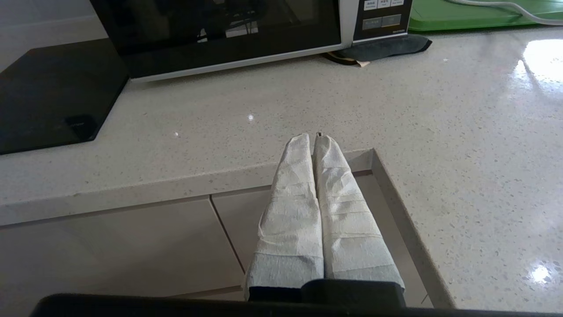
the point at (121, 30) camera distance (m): 0.423
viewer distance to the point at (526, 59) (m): 0.452
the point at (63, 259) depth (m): 0.433
